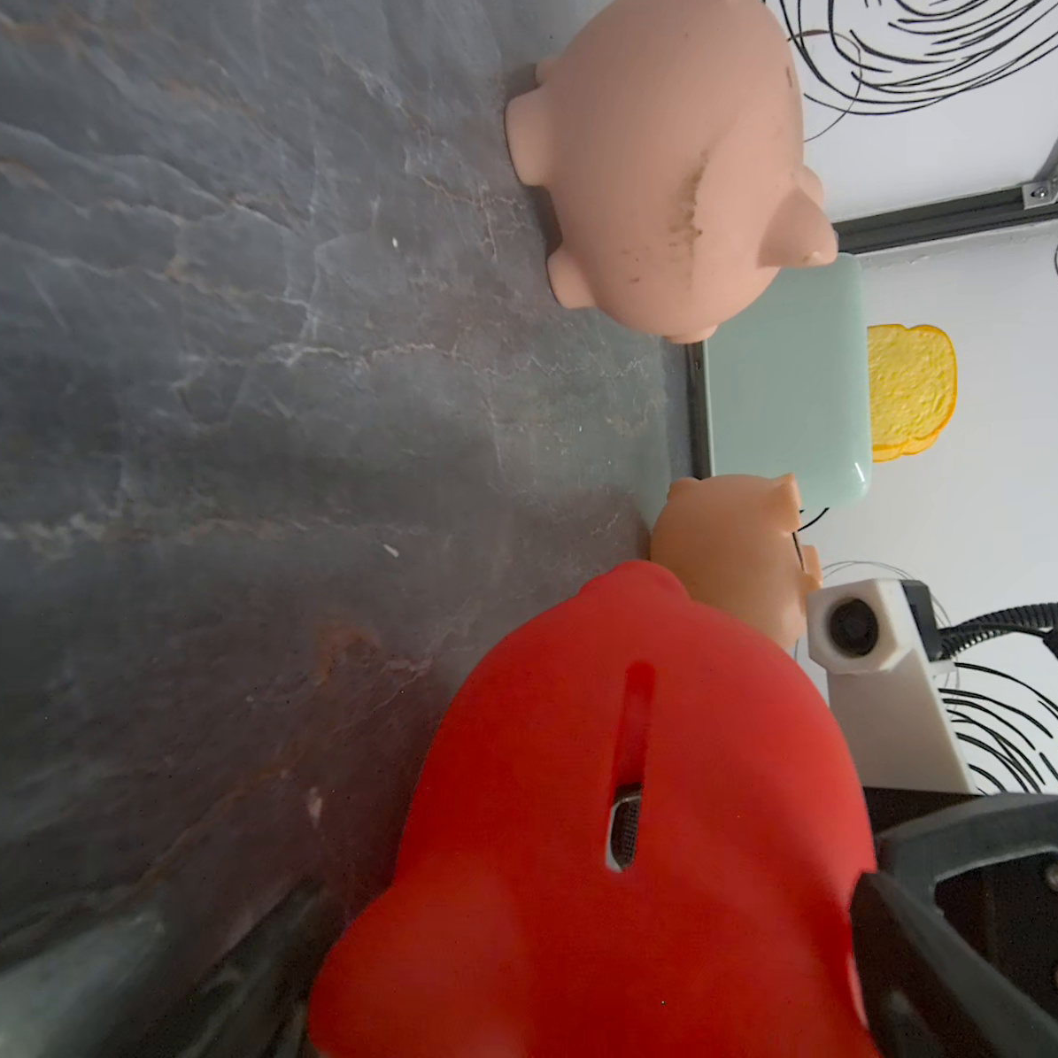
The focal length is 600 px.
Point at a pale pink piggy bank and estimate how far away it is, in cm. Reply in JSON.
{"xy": [659, 126], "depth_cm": 19.4}
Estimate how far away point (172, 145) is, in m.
0.09
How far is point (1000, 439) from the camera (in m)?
0.70
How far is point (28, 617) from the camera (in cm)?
7.3
